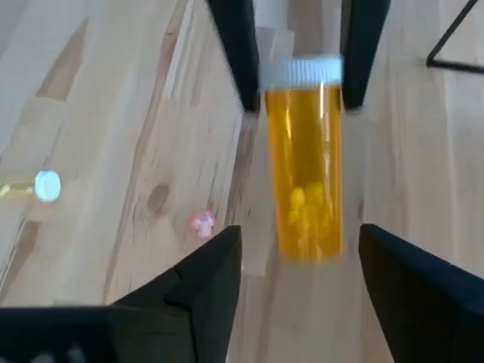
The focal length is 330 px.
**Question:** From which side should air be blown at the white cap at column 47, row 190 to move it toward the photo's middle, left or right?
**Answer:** Left

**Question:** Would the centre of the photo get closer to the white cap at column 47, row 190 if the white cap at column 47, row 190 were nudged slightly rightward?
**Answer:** Yes

